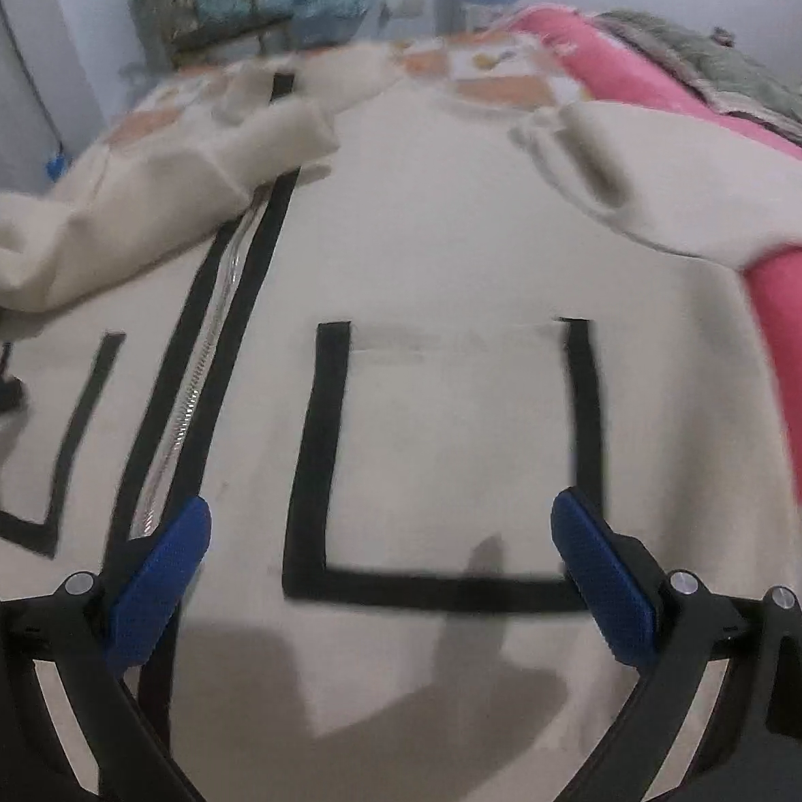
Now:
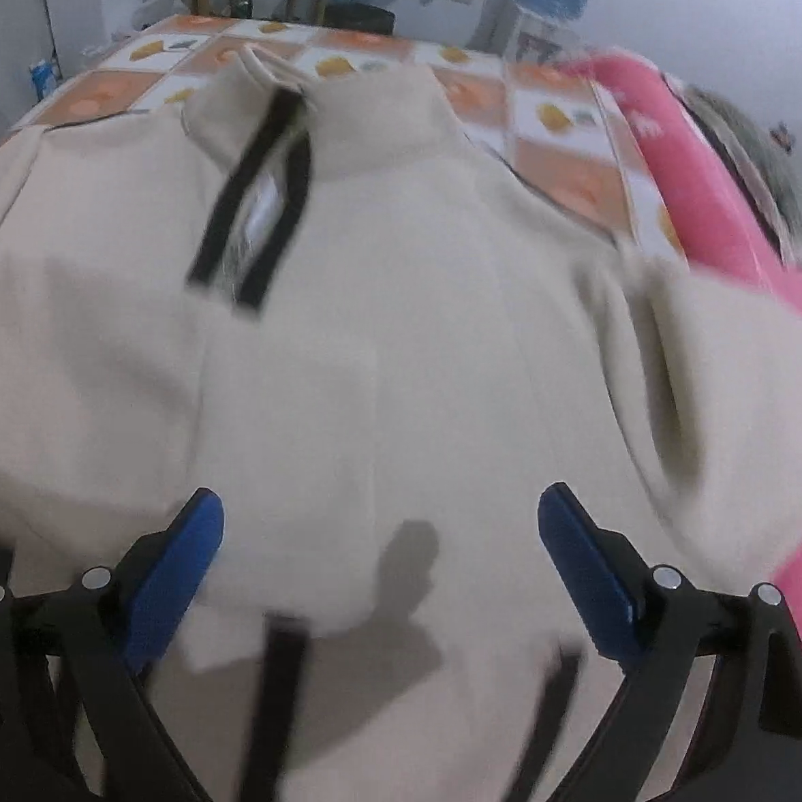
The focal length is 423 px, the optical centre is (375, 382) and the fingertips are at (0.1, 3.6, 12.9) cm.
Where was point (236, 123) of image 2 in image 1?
[252, 104]
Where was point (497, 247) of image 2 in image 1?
[442, 128]
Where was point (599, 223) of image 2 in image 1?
[525, 106]
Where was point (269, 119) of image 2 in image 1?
[273, 95]
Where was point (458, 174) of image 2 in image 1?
[407, 98]
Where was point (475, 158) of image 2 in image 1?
[417, 88]
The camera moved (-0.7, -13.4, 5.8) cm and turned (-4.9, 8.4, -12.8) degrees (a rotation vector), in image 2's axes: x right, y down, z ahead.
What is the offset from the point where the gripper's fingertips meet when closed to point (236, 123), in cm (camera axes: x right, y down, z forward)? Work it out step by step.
Same point in image 1: (252, 104)
Lens distortion: too large to triangulate
Estimated depth: about 18.8 cm
Right of the camera: about -7.6 cm
Down from the camera: about -14.0 cm
Offset = (right, down, depth) - fingertips = (-7.6, -14.0, 18.8) - (0.1, 3.6, 12.9) = (-7.7, -17.6, 5.9) cm
If I closed now, would that point be between the fingertips? no
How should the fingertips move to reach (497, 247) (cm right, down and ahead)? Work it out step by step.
Same point in image 1: (442, 128)
Lens distortion: too large to triangulate
Estimated depth: about 20.9 cm
Right of the camera: about 6.4 cm
Down from the camera: about -7.2 cm
Offset = (right, down, depth) - fingertips = (6.4, -7.2, 20.9) - (0.1, 3.6, 12.9) = (6.3, -10.8, 8.0) cm
If I closed now, would that point be between the fingertips? no
